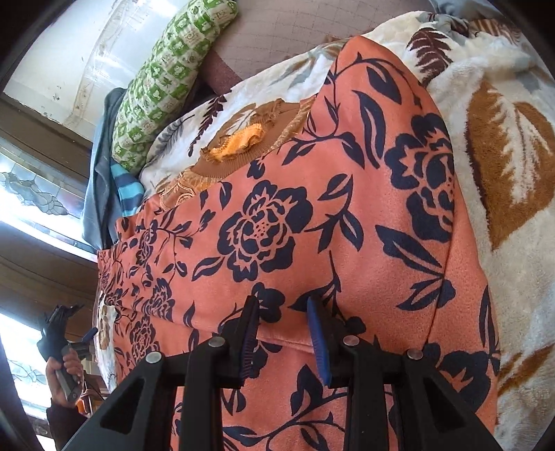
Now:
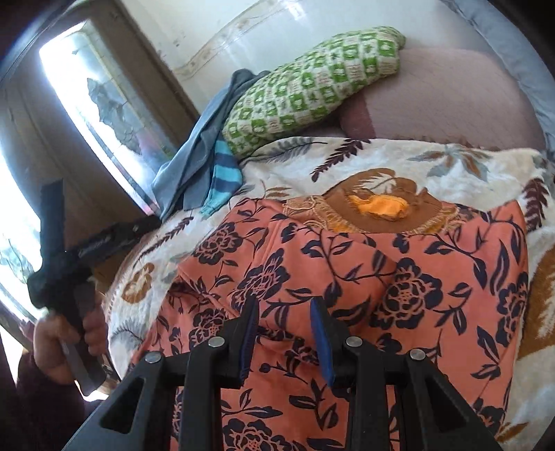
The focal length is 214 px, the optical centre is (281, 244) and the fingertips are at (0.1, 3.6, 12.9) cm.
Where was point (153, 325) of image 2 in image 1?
[115, 358]
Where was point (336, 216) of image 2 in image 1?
[198, 178]
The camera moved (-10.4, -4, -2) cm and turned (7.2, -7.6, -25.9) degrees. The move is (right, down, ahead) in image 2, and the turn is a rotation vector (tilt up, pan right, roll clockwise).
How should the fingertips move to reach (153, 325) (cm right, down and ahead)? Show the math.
Match in image 1: (115, 358)
Lens distortion: too large to triangulate
Estimated depth ≈ 27.6 cm
Right of the camera ≈ -20.3 cm
Down from the camera ≈ 12.8 cm
Offset = (right, down, depth) - fingertips = (-20.3, 12.8, 27.6) - (0.1, 3.6, 12.9) = (-20.4, 9.2, 14.7) cm
Between the fingers? no
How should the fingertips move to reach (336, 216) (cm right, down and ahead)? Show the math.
Match in image 1: (198, 178)
Lens distortion: too large to triangulate
Estimated depth ≈ 27.3 cm
Right of the camera ≈ 7.3 cm
Down from the camera ≈ -3.7 cm
Offset = (right, down, depth) - fingertips = (7.3, -3.7, 27.3) - (0.1, 3.6, 12.9) = (7.2, -7.3, 14.4) cm
Between the fingers? no
